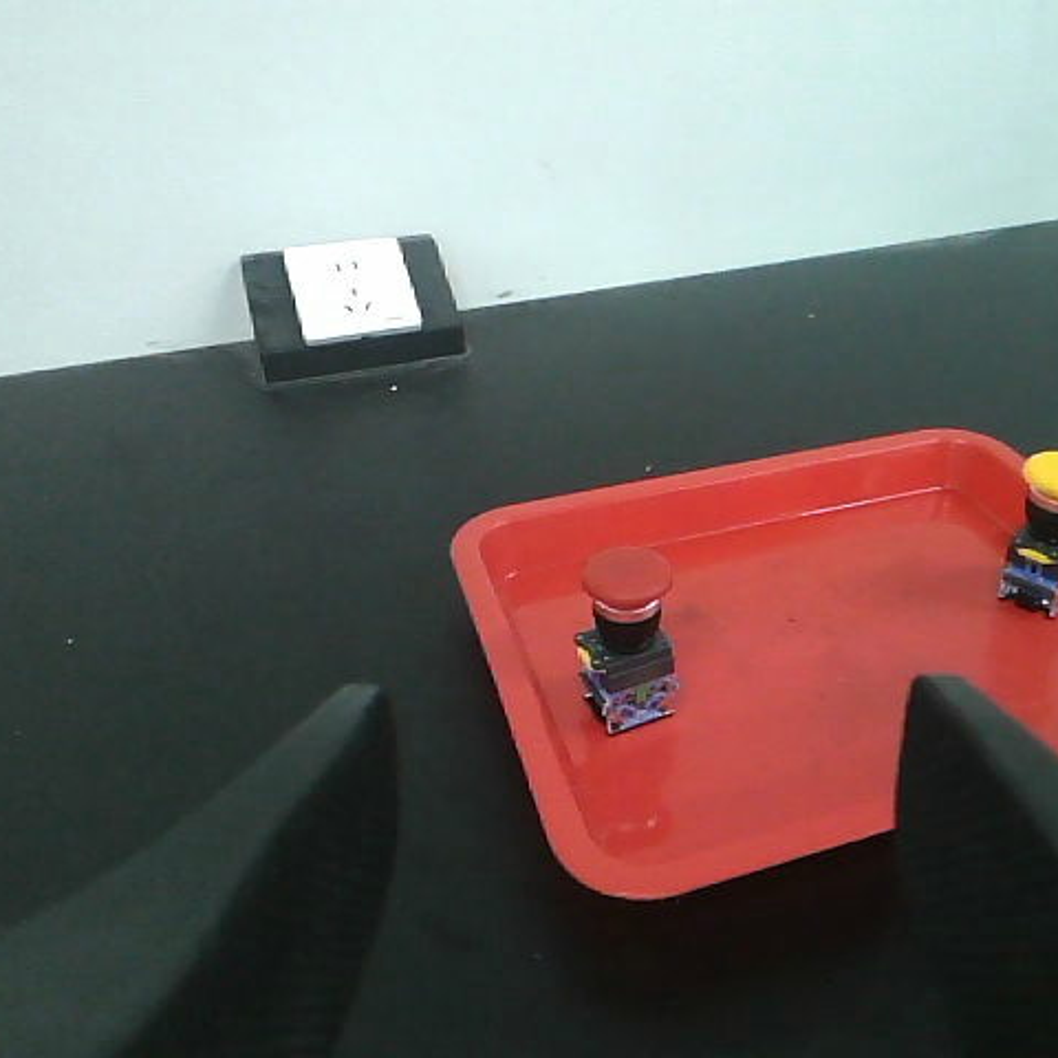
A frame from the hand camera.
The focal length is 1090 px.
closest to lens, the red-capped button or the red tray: The red-capped button.
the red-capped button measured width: 37 millimetres.
